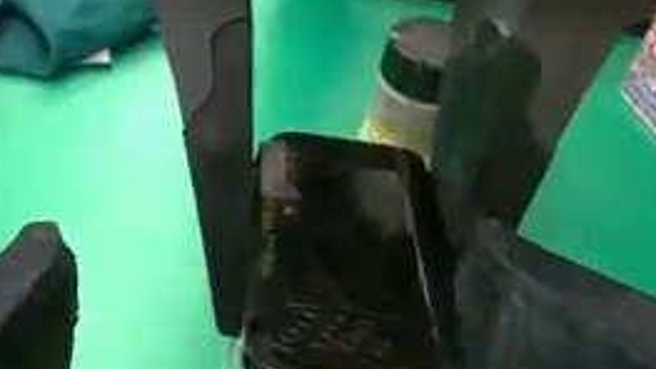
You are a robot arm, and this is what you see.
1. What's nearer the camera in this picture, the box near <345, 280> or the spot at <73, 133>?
That would be the box near <345, 280>.
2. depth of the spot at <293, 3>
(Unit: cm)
I'd say 60.4 centimeters.
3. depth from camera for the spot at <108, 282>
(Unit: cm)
That's 37.1 centimeters.
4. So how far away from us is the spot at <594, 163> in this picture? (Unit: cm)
Maybe 52.5 centimeters.
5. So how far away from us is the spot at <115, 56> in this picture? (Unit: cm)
Its depth is about 50.6 centimeters.
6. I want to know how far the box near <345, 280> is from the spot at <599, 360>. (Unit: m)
Estimated: 0.045 meters.
